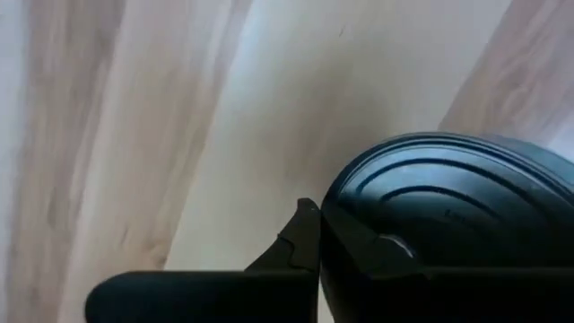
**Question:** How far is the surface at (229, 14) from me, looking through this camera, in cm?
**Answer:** 10.6 centimeters.

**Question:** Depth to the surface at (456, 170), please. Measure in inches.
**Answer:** 4.2 inches.

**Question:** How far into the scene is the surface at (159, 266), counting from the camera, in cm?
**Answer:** 14.2 centimeters.

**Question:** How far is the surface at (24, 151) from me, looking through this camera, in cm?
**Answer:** 12.3 centimeters.

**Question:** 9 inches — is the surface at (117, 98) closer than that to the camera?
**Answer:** Yes.

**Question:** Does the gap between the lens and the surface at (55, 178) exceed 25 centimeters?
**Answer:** No.

